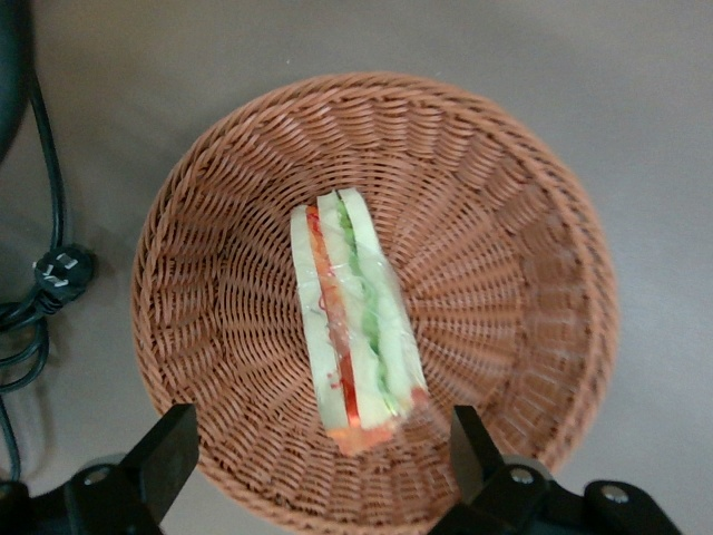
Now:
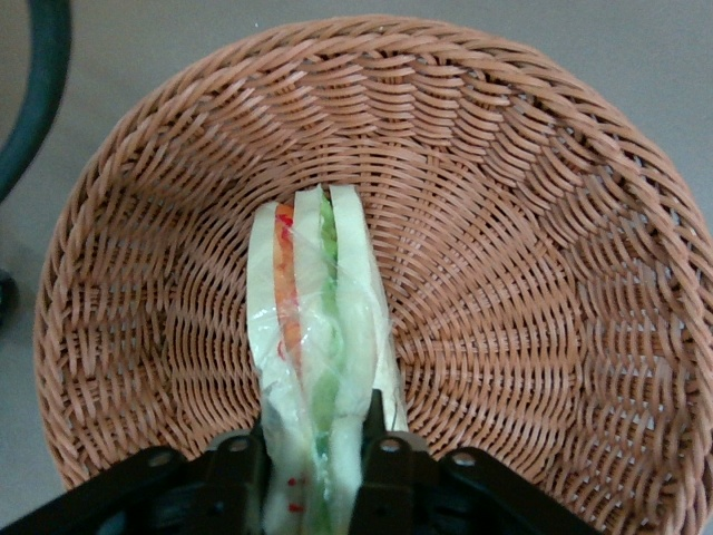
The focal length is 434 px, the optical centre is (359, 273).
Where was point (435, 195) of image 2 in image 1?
[421, 194]
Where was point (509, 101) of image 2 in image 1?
[472, 133]
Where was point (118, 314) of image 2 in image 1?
[186, 280]
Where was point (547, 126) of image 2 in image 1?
[497, 151]
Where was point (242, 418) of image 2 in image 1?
[276, 358]
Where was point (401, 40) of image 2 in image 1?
[398, 92]
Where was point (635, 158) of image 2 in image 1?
[554, 175]
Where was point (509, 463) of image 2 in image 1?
[472, 388]
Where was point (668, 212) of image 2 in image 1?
[575, 211]
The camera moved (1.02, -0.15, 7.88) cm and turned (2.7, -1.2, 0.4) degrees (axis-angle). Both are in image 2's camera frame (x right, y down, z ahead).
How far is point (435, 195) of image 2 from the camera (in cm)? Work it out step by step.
Same point in image 1: (421, 194)
Lens distortion: small
Without the rotation = (421, 194) rotated by (-2.7, 1.2, -0.4) degrees = (429, 214)
Disparity in y = 214 - 195 = 19 px
Pixels from centre = 214 - 273 = -59 px
Depth = (focal length * move down - pixels from centre * move ahead) / disparity = (434 * (-0.15) - (-59) * 7.88) / 19 = (-65.1 - (-464.92)) / 19 = 399.82 / 19 = 21.0 cm
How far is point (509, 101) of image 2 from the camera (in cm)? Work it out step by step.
Same point in image 1: (472, 133)
Lens distortion: small
Without the rotation = (472, 133) rotated by (-2.7, 1.2, -0.4) degrees = (479, 154)
Disparity in y = 154 - 101 = 53 px
Pixels from centre = 154 - 273 = -119 px
Depth = (focal length * move down - pixels from centre * move ahead) / disparity = (434 * (-0.15) - (-119) * 7.88) / 53 = (-65.1 - (-937.72)) / 53 = 872.62 / 53 = 16.5 cm
